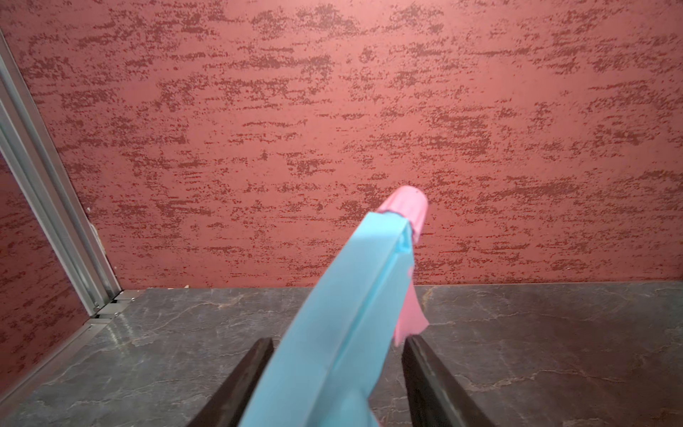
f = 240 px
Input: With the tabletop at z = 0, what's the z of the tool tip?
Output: 150mm
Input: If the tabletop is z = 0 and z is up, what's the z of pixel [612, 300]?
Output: 0mm
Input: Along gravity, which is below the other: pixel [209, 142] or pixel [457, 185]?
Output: pixel [457, 185]
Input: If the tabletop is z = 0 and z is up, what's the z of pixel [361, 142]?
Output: 189mm
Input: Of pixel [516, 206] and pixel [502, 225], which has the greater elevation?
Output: pixel [516, 206]
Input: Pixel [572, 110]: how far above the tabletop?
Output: 212mm
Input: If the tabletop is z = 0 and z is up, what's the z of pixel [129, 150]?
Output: 195mm
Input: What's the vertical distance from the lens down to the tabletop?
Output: 233mm
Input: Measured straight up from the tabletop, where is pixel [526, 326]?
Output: 0mm
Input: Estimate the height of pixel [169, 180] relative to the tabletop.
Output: 155mm
